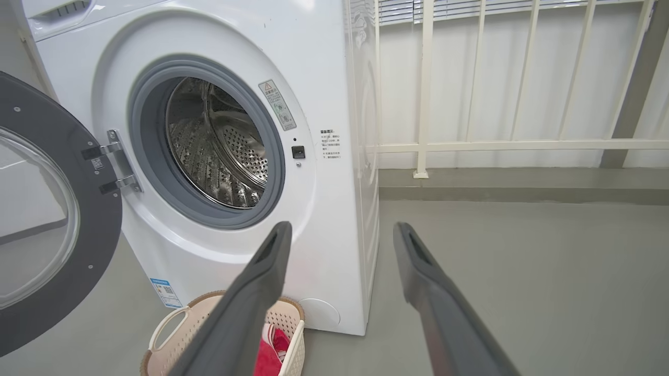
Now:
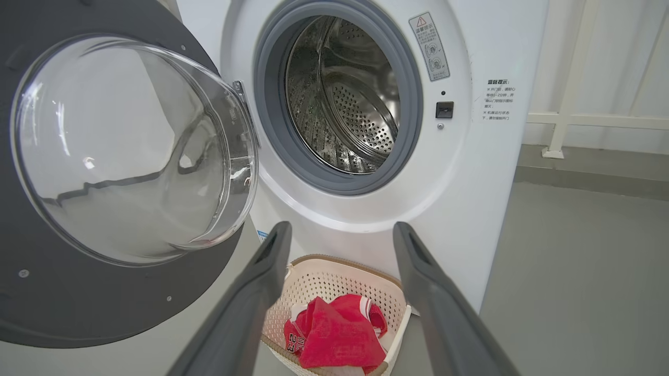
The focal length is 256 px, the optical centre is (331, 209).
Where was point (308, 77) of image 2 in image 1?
[196, 121]
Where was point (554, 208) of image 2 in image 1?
[425, 218]
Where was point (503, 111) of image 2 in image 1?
[335, 152]
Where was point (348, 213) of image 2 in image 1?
[240, 245]
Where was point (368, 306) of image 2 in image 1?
[271, 332]
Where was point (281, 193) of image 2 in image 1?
[171, 235]
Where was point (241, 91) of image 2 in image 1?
[116, 139]
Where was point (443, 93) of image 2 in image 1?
[294, 139]
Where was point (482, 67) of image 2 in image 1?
[314, 121]
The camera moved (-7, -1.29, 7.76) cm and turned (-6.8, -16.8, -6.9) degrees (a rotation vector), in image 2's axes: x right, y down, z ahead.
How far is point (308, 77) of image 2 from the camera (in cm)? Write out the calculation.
Same point in image 1: (196, 121)
Lens distortion: small
With the camera's turn undone = (196, 121) rotated by (6.8, 16.8, 6.9) degrees = (289, 85)
Parallax in x = 289 − 308 = -19 px
Pixels from centre = 289 − 331 = -42 px
Depth = (focal length × move right − pixels from centre × move ahead) ÷ parallax = (256 × (-7) − (-42) × 7.76) ÷ (-19) = (-1792 − (-325.92)) ÷ (-19) = -1466.08 ÷ (-19) = 77.2 cm
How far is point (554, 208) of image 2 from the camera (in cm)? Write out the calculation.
Same point in image 1: (425, 218)
Lens distortion: too large to triangulate
Depth ≈ 88.0 cm
